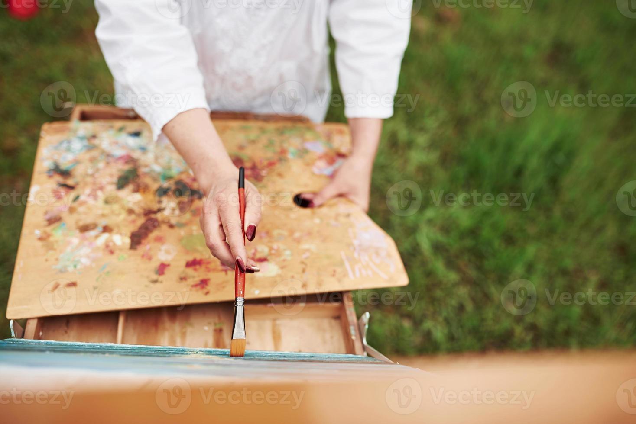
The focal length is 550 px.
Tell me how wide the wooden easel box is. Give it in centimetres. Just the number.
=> 40.3
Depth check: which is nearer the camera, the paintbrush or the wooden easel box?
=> paintbrush
